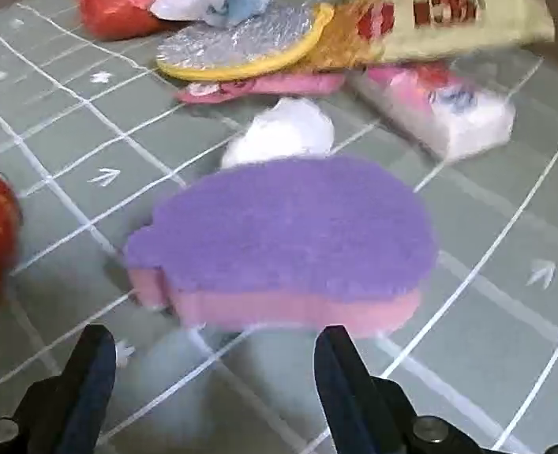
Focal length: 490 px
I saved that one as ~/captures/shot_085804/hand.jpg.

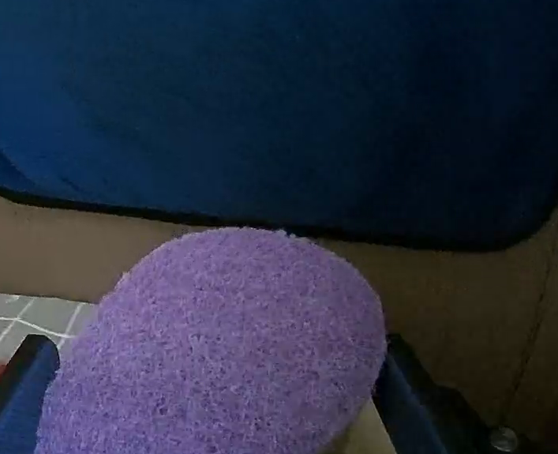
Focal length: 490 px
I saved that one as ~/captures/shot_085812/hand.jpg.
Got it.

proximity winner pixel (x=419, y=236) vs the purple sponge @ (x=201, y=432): the purple sponge @ (x=201, y=432)
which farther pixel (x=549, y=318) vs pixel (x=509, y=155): pixel (x=549, y=318)
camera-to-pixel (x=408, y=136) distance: 22.9cm
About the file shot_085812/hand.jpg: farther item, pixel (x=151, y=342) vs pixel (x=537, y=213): pixel (x=537, y=213)
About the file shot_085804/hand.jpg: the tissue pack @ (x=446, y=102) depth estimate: 23.2cm
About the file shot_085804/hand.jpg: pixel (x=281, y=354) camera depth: 17.0cm
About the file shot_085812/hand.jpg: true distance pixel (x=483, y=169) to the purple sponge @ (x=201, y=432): 20.0cm
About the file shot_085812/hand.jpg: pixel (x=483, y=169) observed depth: 23.2cm
